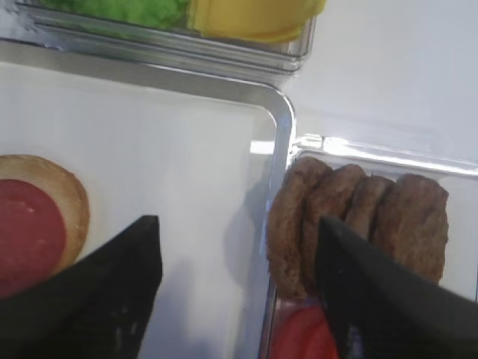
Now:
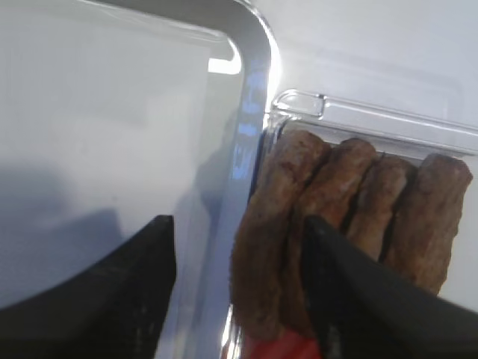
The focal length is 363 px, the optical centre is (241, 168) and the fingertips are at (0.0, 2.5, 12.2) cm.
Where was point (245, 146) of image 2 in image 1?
[277, 175]
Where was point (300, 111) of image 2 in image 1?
[310, 147]
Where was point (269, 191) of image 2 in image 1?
[287, 188]
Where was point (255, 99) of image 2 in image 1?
[282, 143]
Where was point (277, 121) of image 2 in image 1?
[295, 153]
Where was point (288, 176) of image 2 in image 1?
[299, 179]
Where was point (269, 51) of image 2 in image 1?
[290, 114]
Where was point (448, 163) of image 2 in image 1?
[416, 177]
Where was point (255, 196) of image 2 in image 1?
[279, 192]
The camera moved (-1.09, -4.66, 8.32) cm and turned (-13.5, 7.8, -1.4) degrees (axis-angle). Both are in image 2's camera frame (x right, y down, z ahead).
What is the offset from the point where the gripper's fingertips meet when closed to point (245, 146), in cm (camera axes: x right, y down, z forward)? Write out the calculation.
Same point in image 1: (277, 175)
Lens distortion: small
Without the rotation = (277, 175) rotated by (13.5, -7.8, 1.4) degrees = (228, 89)
Disparity in y = 89 - 146 = -57 px
Pixels from centre = 89 - 168 = -79 px
Depth = (focal length × move down - pixels from centre × move ahead) / disparity = (363 × (-4.66) - (-79) × 8.32) / (-57) = (-1691.58 - (-657.28)) / (-57) = -1034.3 / (-57) = 18.1 cm
Right of the camera = (x - centre x) × depth / focal length = (245 - 241) × 18.1 / 363 = 0.2 cm
Down from the camera = (y - centre y) × depth / focal length = (146 - 168) × 18.1 / 363 = -1.1 cm
From the fingertips = (right, down, depth) - fingertips = (0.2, -1.1, 18.1) - (0.0, 2.5, 12.2) = (0.2, -3.6, 5.9) cm
Is that point where the fingertips would close? no
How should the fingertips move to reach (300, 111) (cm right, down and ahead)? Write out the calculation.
Same point in image 1: (310, 147)
Lens distortion: small
Without the rotation = (310, 147) rotated by (13.5, -7.8, 1.4) degrees = (263, 60)
Disparity in y = 60 - 111 = -51 px
Pixels from centre = 60 - 168 = -108 px
Depth = (focal length × move down - pixels from centre × move ahead) / disparity = (363 × (-4.66) - (-108) × 8.32) / (-51) = (-1691.58 - (-898.56)) / (-51) = -793.02 / (-51) = 15.5 cm
Right of the camera = (x - centre x) × depth / focal length = (300 - 241) × 15.5 / 363 = 2.5 cm
Down from the camera = (y - centre y) × depth / focal length = (111 - 168) × 15.5 / 363 = -2.4 cm
From the fingertips = (right, down, depth) - fingertips = (2.5, -2.4, 15.5) - (0.0, 2.5, 12.2) = (2.5, -4.9, 3.3) cm
Is that point where the fingertips would close? no
